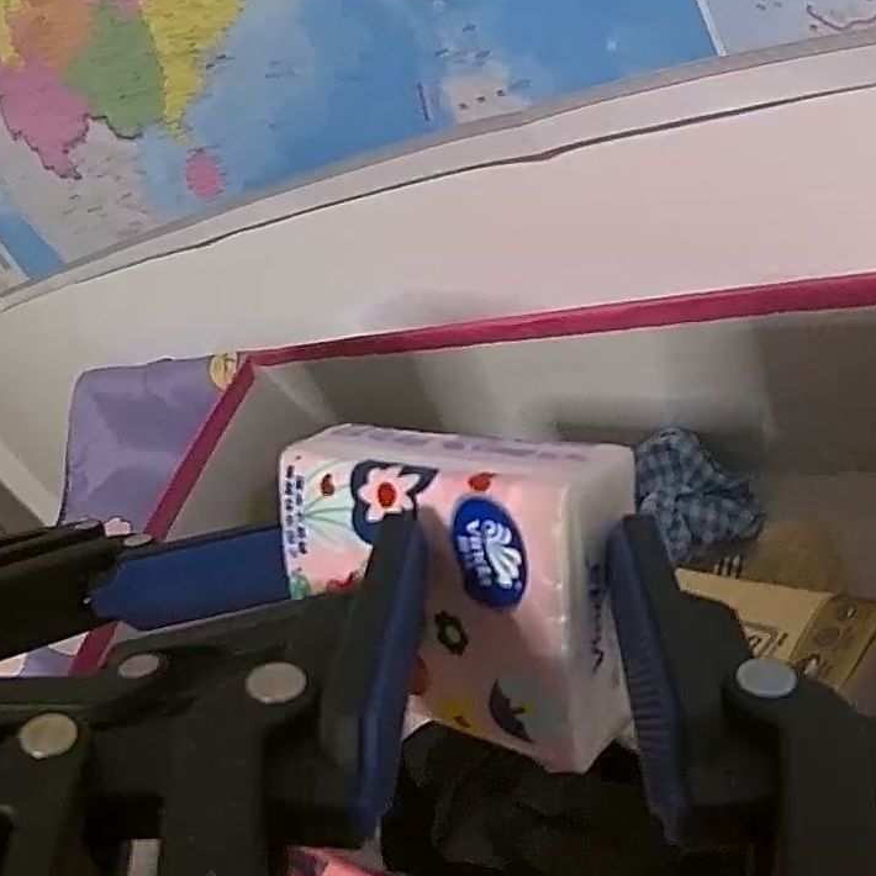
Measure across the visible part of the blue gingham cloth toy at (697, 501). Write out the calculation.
Physical size ≈ 4.6 cm
Opposite edges: (655, 434), (725, 544)
Size in pixels = sqrt((725 - 655)^2 + (544 - 434)^2) = 130 px
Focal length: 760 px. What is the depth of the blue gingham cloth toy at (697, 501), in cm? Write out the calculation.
Depth = focal length * physical size / size in pixels = 760 * 4.6 / 130 = 26.9 cm
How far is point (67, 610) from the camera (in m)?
0.145
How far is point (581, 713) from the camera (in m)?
0.115
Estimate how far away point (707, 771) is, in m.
0.068
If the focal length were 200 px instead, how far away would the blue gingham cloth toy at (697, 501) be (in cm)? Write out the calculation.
Depth = focal length * physical size / size in pixels = 200 * 4.6 / 130 = 7.1 cm
